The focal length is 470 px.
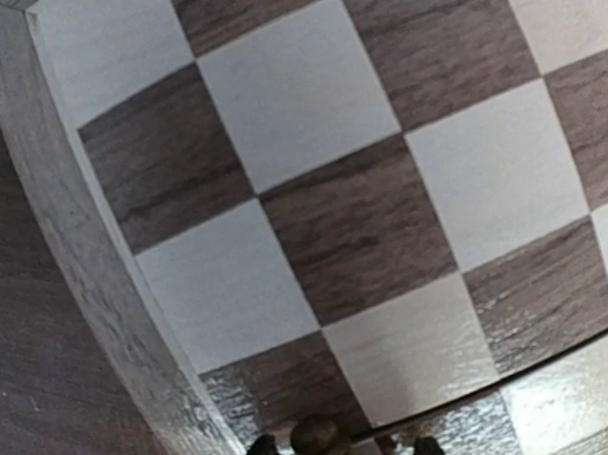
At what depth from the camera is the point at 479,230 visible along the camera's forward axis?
0.087 m

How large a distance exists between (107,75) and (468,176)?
7.7cm

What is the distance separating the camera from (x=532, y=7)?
0.253 feet

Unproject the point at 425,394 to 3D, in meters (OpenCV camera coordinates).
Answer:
(0.026, 0.037, 0.095)

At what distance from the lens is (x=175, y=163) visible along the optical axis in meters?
0.091

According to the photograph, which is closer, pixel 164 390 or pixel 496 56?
pixel 496 56

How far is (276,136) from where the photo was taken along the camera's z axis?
0.088 m

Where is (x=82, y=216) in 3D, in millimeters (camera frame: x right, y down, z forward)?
(-49, -2, 96)

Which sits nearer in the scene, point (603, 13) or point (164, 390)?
point (603, 13)

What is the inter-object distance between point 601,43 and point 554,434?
9.1cm

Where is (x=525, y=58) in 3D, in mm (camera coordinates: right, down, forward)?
(43, -33, 79)

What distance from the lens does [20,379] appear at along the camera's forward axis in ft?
0.456

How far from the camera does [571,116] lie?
0.080 m

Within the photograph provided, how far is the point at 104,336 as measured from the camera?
101 millimetres

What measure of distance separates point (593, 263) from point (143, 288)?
0.318ft

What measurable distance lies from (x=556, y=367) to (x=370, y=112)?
69 millimetres

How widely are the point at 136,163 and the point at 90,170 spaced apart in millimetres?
12

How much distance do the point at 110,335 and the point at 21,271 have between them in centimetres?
5.4

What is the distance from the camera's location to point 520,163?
0.274ft

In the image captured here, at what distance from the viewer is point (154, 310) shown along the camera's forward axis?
98 mm
